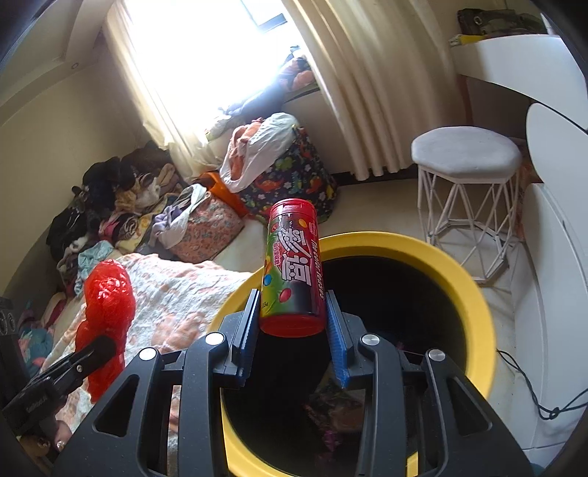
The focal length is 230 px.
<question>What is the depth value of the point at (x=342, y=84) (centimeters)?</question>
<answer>approx. 85.0 centimeters</answer>
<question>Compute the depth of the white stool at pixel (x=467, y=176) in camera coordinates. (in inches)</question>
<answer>approx. 15.1 inches</answer>
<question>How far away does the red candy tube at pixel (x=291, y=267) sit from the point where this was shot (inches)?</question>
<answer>approx. 4.6 inches</answer>
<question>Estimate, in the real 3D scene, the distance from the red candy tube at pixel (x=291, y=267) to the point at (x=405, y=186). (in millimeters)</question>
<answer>approx. 1257 millimeters</answer>
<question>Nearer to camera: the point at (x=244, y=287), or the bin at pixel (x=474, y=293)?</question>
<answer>the bin at pixel (x=474, y=293)</answer>
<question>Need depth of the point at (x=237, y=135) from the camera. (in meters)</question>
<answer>approx. 1.080 meters</answer>
